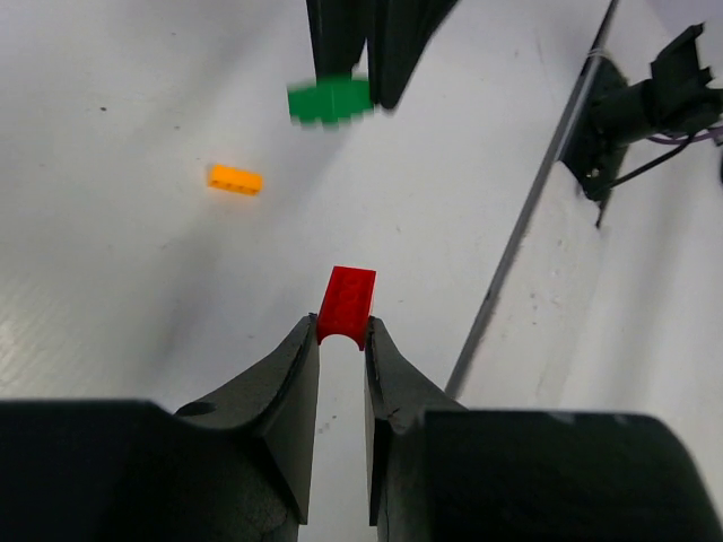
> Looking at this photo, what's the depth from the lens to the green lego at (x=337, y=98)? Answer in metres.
about 0.13 m
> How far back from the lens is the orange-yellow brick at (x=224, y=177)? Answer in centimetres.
about 28 cm
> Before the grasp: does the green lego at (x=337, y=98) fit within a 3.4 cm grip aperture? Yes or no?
yes
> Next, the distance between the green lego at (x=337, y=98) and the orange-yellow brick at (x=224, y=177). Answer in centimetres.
about 17 cm
